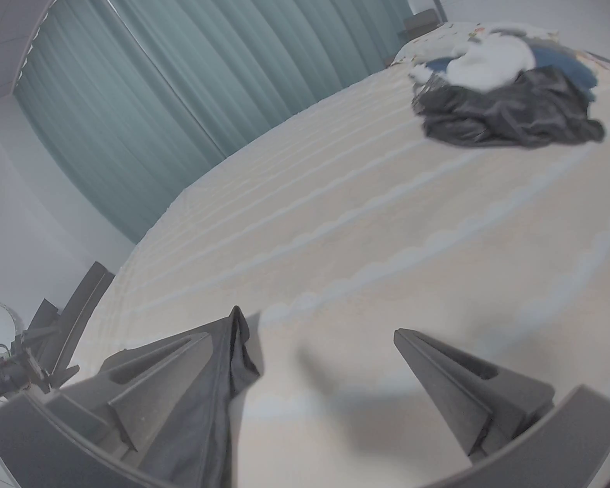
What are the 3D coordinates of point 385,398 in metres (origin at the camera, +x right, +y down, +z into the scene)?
(0.044, 0.084, 0.089)

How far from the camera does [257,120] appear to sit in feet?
4.071

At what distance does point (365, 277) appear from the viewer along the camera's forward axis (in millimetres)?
147

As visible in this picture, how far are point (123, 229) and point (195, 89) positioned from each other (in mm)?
1726

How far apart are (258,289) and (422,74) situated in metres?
0.402

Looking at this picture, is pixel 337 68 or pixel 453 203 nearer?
pixel 453 203

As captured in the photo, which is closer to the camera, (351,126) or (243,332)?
(243,332)

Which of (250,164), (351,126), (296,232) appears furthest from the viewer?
(250,164)

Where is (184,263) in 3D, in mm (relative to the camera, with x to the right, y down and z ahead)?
(-229, 38, 344)

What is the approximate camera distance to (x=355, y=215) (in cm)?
19.6

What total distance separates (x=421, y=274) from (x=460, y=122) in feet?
0.608

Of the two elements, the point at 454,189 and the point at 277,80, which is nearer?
the point at 454,189

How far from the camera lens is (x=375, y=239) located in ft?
0.540

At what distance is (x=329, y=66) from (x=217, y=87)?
2.487 feet

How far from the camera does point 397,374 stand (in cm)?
9.5

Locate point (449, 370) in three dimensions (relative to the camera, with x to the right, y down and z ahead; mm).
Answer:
(51, 45, 55)

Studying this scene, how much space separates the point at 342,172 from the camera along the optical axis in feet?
0.879

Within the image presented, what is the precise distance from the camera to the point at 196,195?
0.763 m

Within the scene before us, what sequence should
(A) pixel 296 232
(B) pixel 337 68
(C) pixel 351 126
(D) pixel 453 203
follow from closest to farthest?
(D) pixel 453 203, (A) pixel 296 232, (C) pixel 351 126, (B) pixel 337 68

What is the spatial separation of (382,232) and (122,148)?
81.39 inches

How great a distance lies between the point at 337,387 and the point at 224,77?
1.580m

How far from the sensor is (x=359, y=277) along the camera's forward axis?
0.150 meters

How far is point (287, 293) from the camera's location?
17.5 cm
